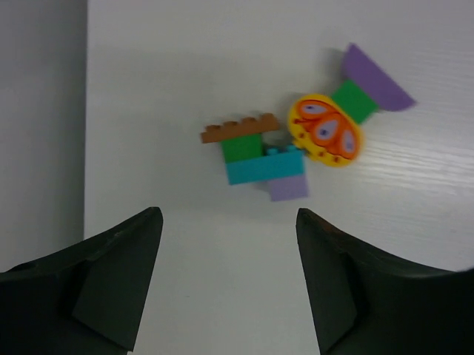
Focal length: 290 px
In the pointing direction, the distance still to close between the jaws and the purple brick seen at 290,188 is 0.061 metres.
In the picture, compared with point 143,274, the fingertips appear higher.
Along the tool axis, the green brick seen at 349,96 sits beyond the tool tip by 0.100 metres.
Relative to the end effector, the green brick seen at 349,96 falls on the right.
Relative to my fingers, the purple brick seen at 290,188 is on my right.
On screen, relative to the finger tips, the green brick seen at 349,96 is higher.
